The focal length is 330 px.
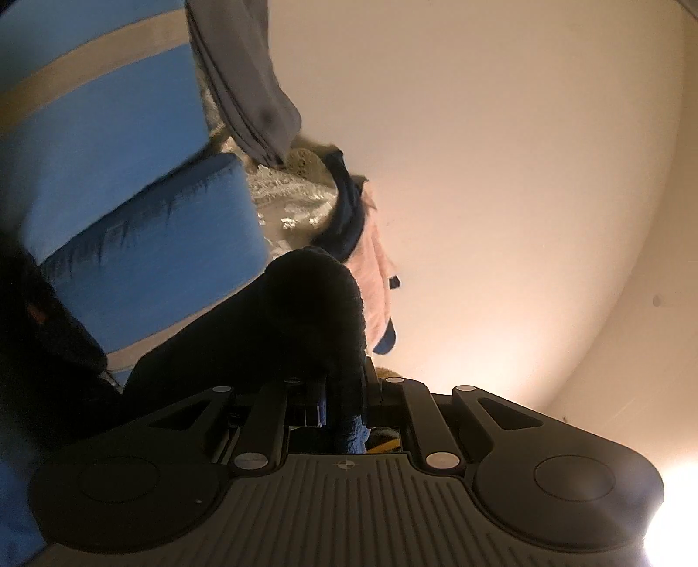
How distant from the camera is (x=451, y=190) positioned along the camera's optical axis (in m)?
0.750

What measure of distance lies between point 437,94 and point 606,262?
1164 mm

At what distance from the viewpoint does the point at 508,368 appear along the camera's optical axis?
1382 mm

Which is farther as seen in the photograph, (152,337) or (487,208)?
(487,208)

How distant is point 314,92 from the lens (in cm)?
54.3

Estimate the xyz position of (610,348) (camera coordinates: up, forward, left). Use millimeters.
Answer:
(-345, 1361, -1511)

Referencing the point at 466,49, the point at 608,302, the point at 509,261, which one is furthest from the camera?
the point at 608,302

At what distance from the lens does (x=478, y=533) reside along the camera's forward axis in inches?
1.52

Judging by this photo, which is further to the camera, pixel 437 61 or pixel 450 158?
pixel 450 158

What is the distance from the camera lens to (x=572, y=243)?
0.977m

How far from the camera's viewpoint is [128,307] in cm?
35.7

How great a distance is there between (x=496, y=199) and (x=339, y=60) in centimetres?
54.7

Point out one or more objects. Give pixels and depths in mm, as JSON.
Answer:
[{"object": "plain cream wall", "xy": [501, 175], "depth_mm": 749}, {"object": "grey garment", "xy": [248, 83], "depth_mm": 369}]

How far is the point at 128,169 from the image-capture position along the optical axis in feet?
0.911

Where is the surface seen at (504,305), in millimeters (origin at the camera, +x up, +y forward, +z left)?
(-60, 1071, -569)

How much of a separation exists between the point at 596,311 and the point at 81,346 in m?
1.989

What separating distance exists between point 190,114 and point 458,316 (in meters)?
0.974

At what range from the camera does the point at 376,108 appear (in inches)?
23.17
